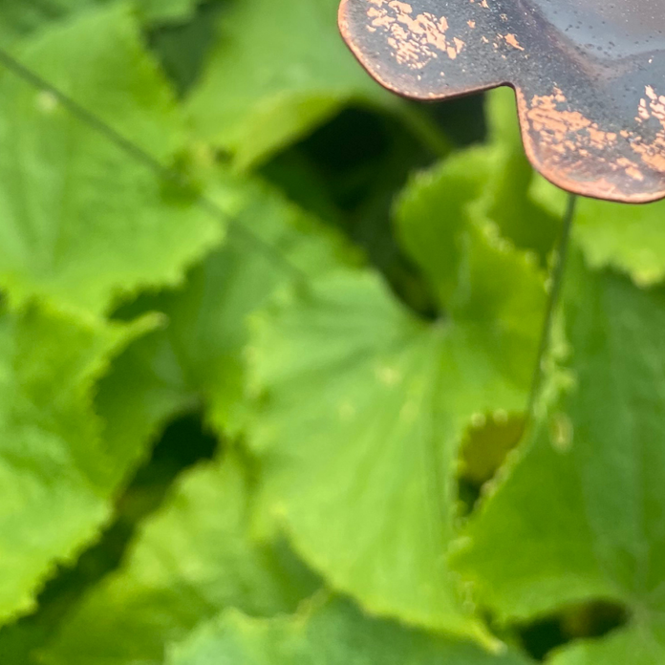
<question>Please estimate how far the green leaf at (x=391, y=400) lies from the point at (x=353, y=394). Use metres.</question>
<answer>~0.007m.</answer>
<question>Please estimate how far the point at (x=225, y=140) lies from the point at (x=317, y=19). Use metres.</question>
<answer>~0.038m.</answer>
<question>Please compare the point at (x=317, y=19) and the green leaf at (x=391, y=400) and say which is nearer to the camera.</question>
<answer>The green leaf at (x=391, y=400).</answer>
